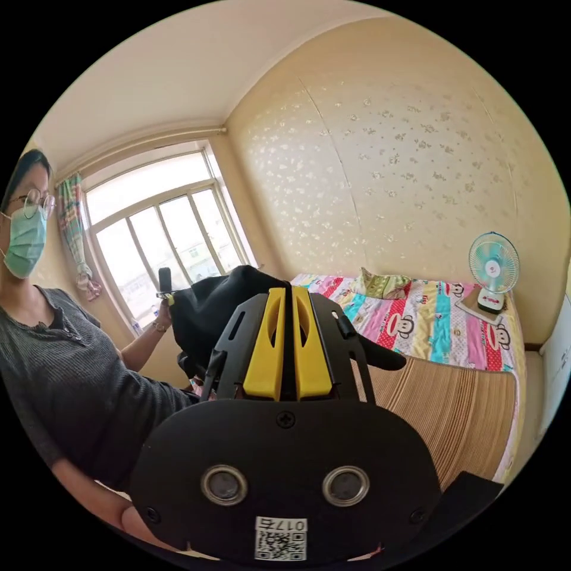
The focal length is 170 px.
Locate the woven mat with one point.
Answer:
(470, 411)

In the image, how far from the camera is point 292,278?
2331 mm
